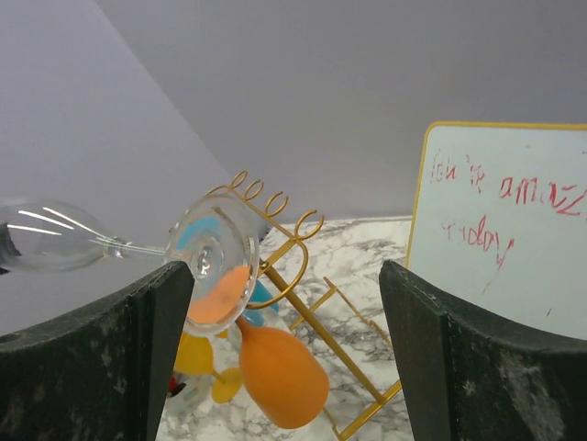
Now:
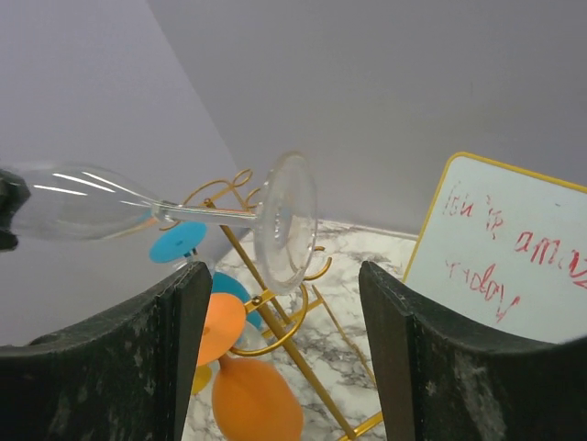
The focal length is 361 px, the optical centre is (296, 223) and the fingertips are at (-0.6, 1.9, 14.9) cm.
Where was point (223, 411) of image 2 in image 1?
[252, 375]
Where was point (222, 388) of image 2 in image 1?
[247, 351]
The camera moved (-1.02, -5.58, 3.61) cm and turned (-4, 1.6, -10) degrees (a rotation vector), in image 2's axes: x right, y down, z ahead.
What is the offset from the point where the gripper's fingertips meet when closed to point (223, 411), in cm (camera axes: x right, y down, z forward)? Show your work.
Same point in image 1: (252, 375)
Lens distortion: small
Without the rotation = (252, 375) rotated by (4, -1.6, 10) degrees = (220, 336)
Parallax in y = 336 - 411 = -75 px
Pixels from centre = 336 - 223 = 113 px
Depth = (focal length * move down - pixels from centre * move ahead) / parallax = (361 * (-5.58) - 113 * 3.61) / (-75) = (-2014.38 - 407.93) / (-75) = -2422.31 / (-75) = 32.3 cm
Right of the camera ≈ -6.6 cm
Down from the camera ≈ 17.0 cm
From the fingertips = (right, down, depth) - fingertips = (-6.6, 17.0, 32.3) - (-0.6, 1.9, 14.9) = (-6.0, 15.1, 17.4) cm
Is that point where the fingertips would close? no
